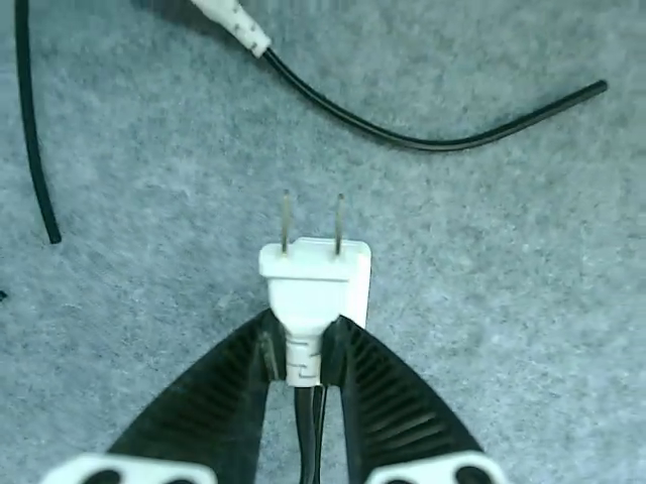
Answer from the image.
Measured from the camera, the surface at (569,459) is 7.9 in away.
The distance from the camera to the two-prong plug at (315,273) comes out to 4.9 in.
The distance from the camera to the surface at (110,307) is 7.2 in.
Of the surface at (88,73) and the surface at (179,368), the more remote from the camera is the surface at (179,368).
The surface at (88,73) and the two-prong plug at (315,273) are 4.4 in apart.
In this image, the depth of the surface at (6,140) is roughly 6.5 in.
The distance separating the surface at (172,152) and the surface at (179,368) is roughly 3.5 in.
